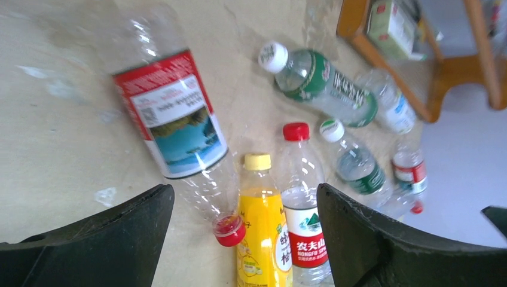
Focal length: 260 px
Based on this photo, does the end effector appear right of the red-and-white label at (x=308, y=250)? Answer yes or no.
No.
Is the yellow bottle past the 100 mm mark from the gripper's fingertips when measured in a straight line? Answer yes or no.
Yes.
